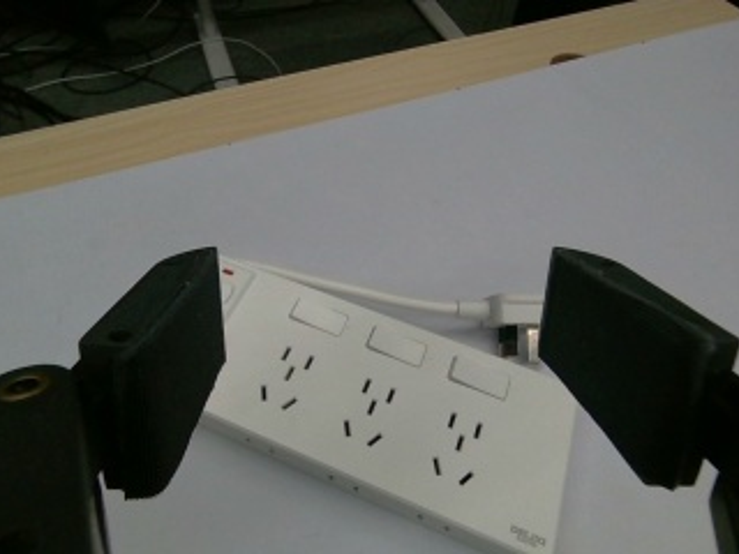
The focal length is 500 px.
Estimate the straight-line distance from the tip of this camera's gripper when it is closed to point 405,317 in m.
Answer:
0.188

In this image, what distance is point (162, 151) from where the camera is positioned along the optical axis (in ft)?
1.308

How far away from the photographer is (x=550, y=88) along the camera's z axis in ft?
1.414

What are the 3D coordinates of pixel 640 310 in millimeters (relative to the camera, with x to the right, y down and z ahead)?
(43, 5, 82)

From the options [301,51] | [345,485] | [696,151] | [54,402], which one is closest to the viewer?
[54,402]

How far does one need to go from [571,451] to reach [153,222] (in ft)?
0.939

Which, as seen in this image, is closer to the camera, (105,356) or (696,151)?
(105,356)

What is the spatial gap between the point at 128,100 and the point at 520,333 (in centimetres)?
153.3

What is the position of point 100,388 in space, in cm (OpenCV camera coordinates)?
(-3.8, 1.6, 6.9)

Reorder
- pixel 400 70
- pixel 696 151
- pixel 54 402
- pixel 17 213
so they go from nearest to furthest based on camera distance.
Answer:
pixel 54 402 → pixel 17 213 → pixel 696 151 → pixel 400 70

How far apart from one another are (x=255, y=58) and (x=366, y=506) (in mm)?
1608

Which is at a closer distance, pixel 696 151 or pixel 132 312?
pixel 132 312

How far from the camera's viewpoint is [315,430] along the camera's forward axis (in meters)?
0.233

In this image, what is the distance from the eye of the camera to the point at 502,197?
14.07 inches

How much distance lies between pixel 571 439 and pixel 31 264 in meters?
0.326

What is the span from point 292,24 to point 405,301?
5.595ft

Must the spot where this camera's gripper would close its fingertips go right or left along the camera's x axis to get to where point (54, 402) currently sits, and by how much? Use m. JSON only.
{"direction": "left", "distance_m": 0.047}

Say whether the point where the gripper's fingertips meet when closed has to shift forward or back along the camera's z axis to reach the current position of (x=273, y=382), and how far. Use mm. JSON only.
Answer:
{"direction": "forward", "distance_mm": 134}

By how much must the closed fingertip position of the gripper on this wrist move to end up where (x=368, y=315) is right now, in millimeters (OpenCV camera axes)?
(-7, 18, 158)

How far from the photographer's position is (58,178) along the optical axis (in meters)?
0.377

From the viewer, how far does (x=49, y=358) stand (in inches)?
10.64

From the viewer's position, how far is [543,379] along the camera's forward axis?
0.253 metres

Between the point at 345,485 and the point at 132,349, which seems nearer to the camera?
the point at 132,349

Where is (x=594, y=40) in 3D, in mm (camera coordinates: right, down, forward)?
(227, -239, 512)

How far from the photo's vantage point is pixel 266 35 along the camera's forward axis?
1.664 metres

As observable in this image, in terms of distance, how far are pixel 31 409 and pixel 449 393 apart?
206 millimetres

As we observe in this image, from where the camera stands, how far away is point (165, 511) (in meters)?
0.230
